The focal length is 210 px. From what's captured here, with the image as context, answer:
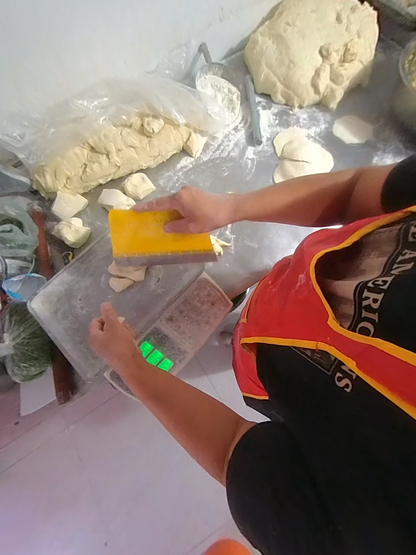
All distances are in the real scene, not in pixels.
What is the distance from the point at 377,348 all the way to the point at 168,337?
0.403 m

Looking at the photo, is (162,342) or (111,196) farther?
(111,196)

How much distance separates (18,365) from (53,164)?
20.69 inches

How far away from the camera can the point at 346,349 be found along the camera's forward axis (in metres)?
0.185

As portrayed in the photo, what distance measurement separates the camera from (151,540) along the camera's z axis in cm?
93.4

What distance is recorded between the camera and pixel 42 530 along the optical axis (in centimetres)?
107.1

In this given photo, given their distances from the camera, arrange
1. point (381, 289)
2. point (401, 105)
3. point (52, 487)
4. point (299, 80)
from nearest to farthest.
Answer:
point (381, 289), point (401, 105), point (299, 80), point (52, 487)

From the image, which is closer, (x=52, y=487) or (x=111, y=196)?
(x=111, y=196)

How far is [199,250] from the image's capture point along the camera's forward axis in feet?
1.349

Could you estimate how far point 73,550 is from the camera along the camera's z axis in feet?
3.326

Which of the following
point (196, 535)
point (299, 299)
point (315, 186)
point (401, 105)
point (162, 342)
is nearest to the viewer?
point (299, 299)

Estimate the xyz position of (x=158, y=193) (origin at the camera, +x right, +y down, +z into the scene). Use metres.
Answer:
(-0.155, -0.262, 0.661)

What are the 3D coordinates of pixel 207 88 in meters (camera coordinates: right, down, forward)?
(-0.001, -0.628, 0.707)

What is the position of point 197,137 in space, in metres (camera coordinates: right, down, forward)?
(-0.033, -0.455, 0.691)

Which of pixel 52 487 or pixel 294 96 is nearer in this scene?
pixel 294 96

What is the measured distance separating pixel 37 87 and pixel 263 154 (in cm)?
67.0

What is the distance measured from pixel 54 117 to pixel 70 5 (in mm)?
247

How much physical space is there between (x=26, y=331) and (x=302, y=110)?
1054 millimetres

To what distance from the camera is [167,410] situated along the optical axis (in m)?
0.303

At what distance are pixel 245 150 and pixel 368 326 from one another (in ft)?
2.255

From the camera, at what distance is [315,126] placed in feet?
2.345

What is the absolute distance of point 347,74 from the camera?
69.6cm

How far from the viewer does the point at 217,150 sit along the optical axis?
696mm
